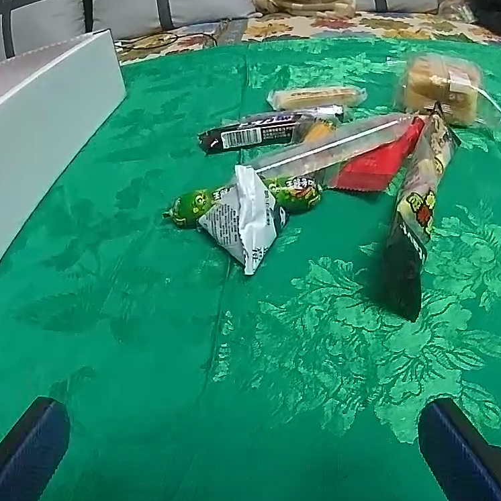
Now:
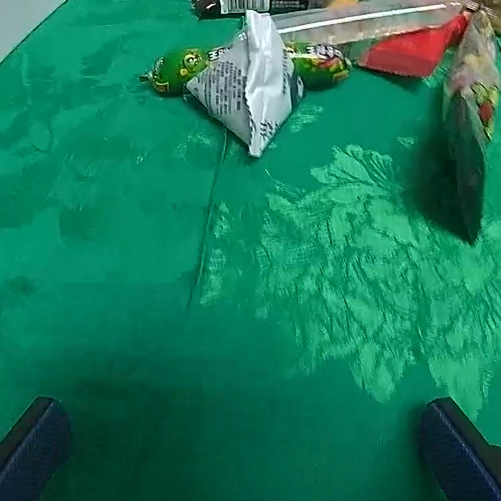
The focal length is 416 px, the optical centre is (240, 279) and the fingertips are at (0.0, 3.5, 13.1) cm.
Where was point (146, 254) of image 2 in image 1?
[174, 352]
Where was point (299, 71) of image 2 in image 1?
[281, 202]
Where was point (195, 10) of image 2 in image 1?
[203, 146]
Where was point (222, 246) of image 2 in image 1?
[228, 341]
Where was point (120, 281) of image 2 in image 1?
[156, 370]
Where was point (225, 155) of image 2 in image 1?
[229, 275]
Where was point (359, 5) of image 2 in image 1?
[329, 134]
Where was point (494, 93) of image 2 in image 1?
[430, 197]
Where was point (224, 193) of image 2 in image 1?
[228, 304]
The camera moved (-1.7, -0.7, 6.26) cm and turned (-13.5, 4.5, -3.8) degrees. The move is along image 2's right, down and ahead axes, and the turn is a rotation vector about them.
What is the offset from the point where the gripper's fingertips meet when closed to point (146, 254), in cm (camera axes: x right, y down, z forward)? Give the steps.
In image 1: (174, 352)
Lens distortion: small
Without the rotation = (174, 352) rotated by (13.5, -4.5, 3.8) degrees = (139, 248)
Parallax in x = 139 - 146 = -7 px, too small to triangulate
Estimated depth ~ 14.5 cm
Right of the camera = (x - centre x) * depth / focal length = (146 - 240) * 14.5 / 416 = -3.3 cm
Down from the camera = (y - centre y) * depth / focal length = (254 - 279) * 14.5 / 416 = -0.9 cm
Offset = (right, down, depth) - fingertips = (-3.3, -0.9, 14.5) - (0.0, 3.5, 13.1) = (-3.3, -4.4, 1.4) cm
Between the fingers? no
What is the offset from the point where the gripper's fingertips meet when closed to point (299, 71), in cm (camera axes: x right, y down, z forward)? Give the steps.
In image 1: (281, 202)
Lens distortion: too large to triangulate
Estimated depth ~ 18.3 cm
Right of the camera ~ 2.9 cm
Down from the camera ~ -10.1 cm
Offset = (right, down, depth) - fingertips = (2.9, -10.1, 18.3) - (0.0, 3.5, 13.1) = (2.9, -13.6, 5.2) cm
Between the fingers? no
